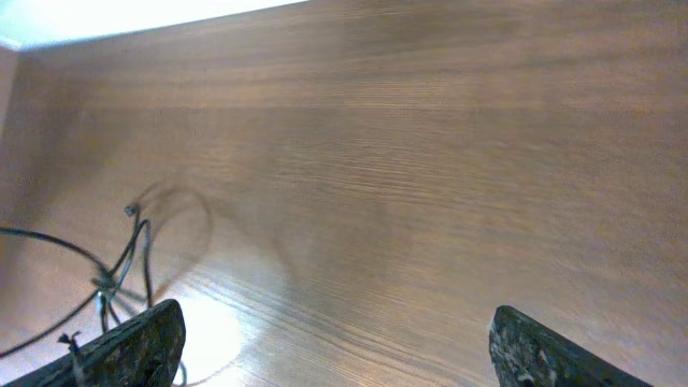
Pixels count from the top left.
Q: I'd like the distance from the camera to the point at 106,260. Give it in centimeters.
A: ~60.4 centimeters
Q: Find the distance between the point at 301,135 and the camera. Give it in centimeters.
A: ~44.3 centimeters
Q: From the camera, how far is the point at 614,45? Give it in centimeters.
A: ~30.0 centimeters
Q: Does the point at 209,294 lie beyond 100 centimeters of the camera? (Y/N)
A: N
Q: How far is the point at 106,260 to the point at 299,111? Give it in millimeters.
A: ~446 millimeters
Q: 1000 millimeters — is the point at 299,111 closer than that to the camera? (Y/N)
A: Y
